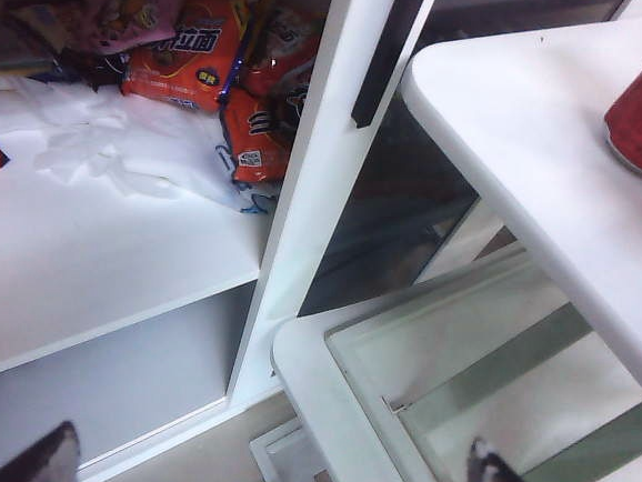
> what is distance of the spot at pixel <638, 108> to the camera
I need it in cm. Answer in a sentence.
By my estimate, the spot at pixel <638, 108> is 29.1 cm from the camera.
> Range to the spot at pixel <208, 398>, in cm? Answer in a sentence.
The depth of the spot at pixel <208, 398> is 84.5 cm.
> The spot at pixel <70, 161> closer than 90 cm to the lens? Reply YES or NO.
YES.
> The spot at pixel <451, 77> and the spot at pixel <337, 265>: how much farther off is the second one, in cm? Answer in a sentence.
From the camera, the spot at pixel <337, 265> is more distant than the spot at pixel <451, 77> by 28.3 cm.
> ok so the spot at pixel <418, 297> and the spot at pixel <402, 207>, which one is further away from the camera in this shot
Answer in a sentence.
Given the spot at pixel <418, 297> and the spot at pixel <402, 207>, the farther one from the lens is the spot at pixel <418, 297>.
